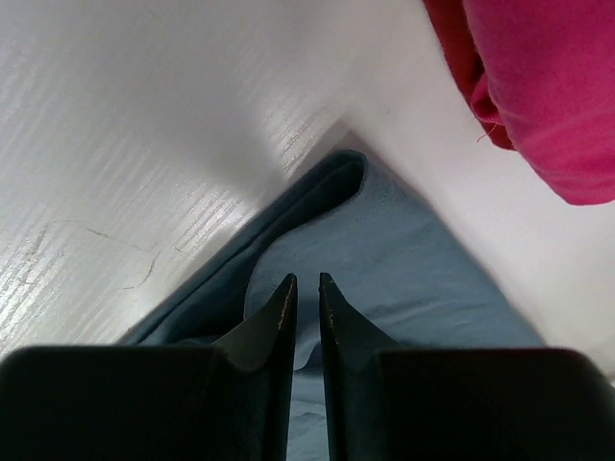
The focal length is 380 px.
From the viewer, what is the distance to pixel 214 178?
0.455ft

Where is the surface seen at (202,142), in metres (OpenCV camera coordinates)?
(-0.037, -0.031, 0.129)

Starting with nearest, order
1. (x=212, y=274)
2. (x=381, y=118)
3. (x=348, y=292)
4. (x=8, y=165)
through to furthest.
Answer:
1. (x=8, y=165)
2. (x=381, y=118)
3. (x=212, y=274)
4. (x=348, y=292)

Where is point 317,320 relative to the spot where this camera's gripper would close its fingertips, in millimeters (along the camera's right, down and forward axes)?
(6, 28, 47)

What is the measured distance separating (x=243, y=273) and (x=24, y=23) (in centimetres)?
11.1

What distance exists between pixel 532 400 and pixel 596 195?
13.5cm

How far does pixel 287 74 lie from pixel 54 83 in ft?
0.224

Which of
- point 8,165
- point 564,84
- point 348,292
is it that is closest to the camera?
point 564,84

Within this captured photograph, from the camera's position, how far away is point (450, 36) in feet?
0.401

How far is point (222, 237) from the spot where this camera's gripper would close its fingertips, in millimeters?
39

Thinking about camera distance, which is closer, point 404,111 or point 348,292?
point 404,111

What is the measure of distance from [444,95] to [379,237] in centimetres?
6.7

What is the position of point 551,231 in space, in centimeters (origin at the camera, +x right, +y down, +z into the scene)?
(15.0, 0.0, 22.9)

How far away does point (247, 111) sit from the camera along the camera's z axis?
0.126 metres

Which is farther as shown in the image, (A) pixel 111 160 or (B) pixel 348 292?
(B) pixel 348 292

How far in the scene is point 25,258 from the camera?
0.137 metres

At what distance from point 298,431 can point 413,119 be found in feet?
0.870

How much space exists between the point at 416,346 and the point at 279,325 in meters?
0.194

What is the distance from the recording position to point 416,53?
0.130 metres

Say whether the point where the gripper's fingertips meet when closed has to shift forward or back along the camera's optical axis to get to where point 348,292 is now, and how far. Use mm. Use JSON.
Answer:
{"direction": "forward", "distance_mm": 49}

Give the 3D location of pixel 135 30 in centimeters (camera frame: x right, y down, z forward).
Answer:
(-4.8, -5.6, 10.3)

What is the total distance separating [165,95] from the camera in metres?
0.116

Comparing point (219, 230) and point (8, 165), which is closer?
point (8, 165)

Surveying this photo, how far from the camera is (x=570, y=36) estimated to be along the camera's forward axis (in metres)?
0.065

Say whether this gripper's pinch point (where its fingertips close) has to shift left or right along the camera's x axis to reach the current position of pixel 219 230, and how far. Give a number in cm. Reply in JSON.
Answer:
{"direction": "left", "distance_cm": 3.6}

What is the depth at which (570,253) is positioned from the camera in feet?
0.832

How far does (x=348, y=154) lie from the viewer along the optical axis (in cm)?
14.6
